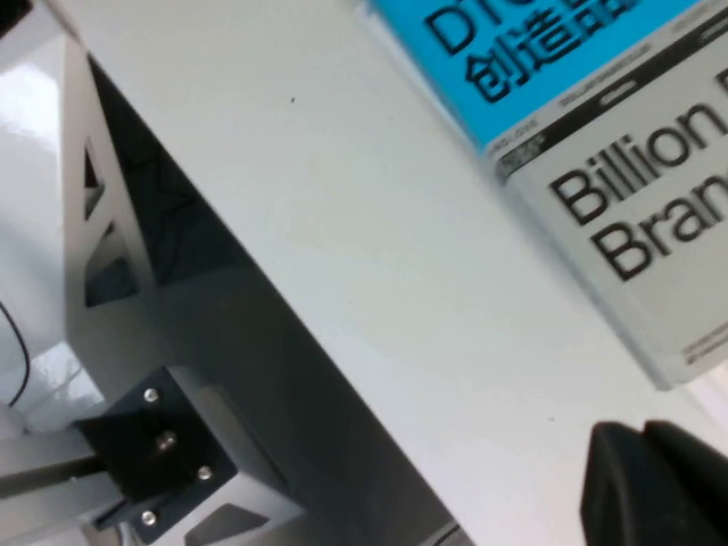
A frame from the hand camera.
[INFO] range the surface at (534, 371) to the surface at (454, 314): 4.6 cm.
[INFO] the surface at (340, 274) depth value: 35.2 cm.
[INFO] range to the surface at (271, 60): 36.2 cm.
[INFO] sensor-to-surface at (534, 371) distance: 33.1 cm.
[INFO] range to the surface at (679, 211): 28.1 cm.
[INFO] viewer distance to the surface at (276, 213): 35.9 cm.
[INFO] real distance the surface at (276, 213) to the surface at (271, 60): 8.0 cm.
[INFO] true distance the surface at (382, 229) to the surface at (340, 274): 3.2 cm.
